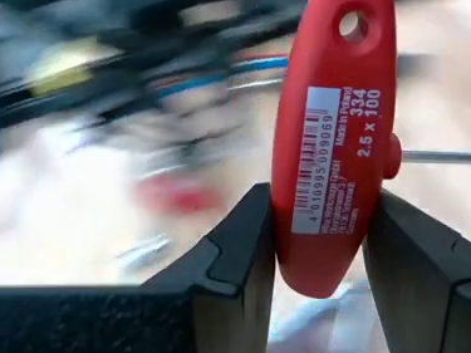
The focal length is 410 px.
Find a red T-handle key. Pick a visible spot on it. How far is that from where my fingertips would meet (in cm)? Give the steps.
Where the fingertips would meet: at (322, 203), depth ≈ 10.9 cm
Red T-handle key: at (337, 152), depth ≈ 8.3 cm
Forward = object depth - fingertip depth = 8.3 - 10.9 = -2.6 cm
Right of the fingertips ≈ 0.0 cm
Down from the fingertips ≈ -1.5 cm
Distance = sqrt(forward^2 + right^2 + down^2) = sqrt((-2.6)^2 + 0.0^2 + (-1.5)^2) = 3.0 cm
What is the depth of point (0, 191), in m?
0.446
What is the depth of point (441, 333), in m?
0.063
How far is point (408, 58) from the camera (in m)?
0.430
